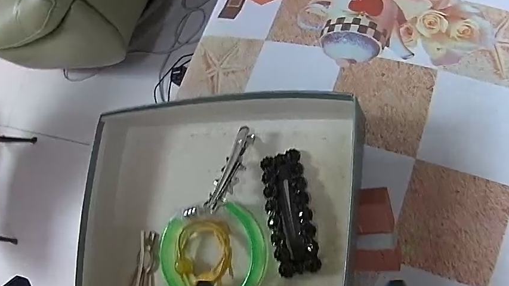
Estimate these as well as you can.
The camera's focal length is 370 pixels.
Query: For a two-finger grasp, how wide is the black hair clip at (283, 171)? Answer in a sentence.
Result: The black hair clip at (283, 171) measures 0.03 m across.
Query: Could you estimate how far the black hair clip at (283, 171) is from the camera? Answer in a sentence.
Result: Seen from the camera, the black hair clip at (283, 171) lies at a depth of 0.24 m.
